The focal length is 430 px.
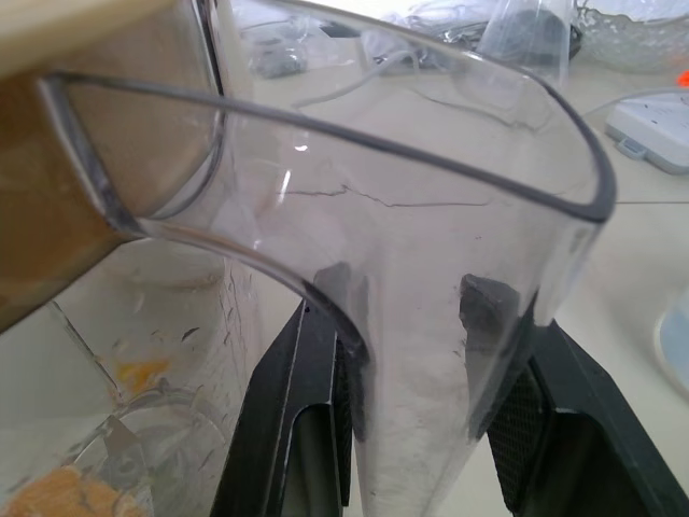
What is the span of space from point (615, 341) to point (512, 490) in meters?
0.20

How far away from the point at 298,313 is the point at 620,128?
395mm

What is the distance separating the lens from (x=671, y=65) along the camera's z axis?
51.3cm

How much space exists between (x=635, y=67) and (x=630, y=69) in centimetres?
1.4

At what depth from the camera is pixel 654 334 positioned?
23.4 centimetres

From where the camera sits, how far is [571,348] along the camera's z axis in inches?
2.80

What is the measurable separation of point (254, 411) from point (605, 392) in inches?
2.07

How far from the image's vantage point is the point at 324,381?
64mm

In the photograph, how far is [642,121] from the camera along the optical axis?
367 mm

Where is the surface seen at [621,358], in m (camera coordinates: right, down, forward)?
(0.145, 0.052, 0.222)

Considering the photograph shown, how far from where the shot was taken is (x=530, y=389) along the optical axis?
2.50 inches

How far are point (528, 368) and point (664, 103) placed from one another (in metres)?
0.46

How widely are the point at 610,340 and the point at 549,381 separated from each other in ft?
0.66

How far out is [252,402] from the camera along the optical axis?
61 millimetres

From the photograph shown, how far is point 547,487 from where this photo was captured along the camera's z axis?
6.5cm

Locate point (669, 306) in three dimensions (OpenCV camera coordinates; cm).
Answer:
(18.9, 2.8, 24.8)

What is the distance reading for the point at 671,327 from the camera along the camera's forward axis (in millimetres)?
239

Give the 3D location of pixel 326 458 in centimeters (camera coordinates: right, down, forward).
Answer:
(-0.2, 3.0, 6.5)
